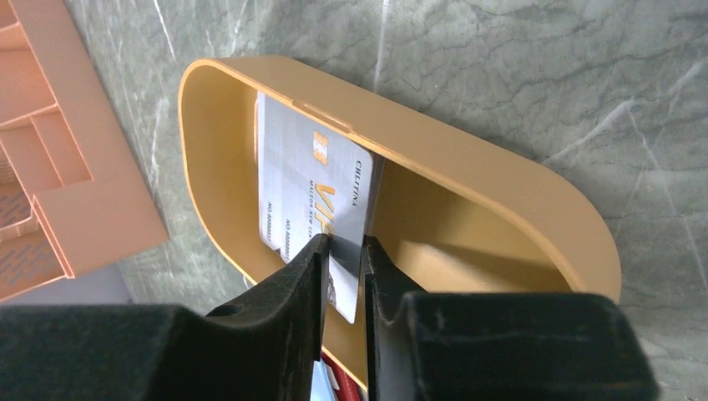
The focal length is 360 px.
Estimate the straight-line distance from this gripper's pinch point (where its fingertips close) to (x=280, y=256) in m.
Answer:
0.05

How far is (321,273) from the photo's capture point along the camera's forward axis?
4.05 inches

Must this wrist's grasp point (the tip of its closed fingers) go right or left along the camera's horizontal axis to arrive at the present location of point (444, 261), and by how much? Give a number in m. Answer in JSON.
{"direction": "right", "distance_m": 0.040}

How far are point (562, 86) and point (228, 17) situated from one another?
172 mm

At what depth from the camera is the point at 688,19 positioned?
0.272 ft

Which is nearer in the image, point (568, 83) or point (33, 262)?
point (568, 83)

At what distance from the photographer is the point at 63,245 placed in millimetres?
330

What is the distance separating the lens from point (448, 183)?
0.09m

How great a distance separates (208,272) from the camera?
34.9cm

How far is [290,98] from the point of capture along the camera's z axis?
12.0 centimetres

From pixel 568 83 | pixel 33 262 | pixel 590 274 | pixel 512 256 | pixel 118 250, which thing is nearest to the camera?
pixel 590 274

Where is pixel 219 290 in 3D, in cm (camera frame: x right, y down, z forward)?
(-13.4, 8.7, 34.4)

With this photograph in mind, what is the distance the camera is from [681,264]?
0.10 m

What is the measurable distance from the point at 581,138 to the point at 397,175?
0.215 ft

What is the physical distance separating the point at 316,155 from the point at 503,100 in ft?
0.23

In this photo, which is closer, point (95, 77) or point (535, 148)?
point (535, 148)

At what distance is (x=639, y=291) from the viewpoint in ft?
0.35

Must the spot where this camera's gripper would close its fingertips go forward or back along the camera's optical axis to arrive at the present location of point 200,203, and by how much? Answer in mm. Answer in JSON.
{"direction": "forward", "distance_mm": 45}

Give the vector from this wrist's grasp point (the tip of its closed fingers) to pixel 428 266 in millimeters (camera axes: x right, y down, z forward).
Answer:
(35, 10, 4)

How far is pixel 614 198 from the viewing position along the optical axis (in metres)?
0.10

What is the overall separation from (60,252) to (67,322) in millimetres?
433

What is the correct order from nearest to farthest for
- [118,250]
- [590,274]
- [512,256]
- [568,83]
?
1. [590,274]
2. [568,83]
3. [512,256]
4. [118,250]

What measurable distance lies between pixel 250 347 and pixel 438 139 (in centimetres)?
8.3

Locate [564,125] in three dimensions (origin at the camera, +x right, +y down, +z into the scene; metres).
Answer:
(0.060, -0.022, 0.106)

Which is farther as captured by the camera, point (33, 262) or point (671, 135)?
point (33, 262)

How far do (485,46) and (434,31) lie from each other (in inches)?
0.75

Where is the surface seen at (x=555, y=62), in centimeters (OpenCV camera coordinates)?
(5.6, -3.9, 10.3)
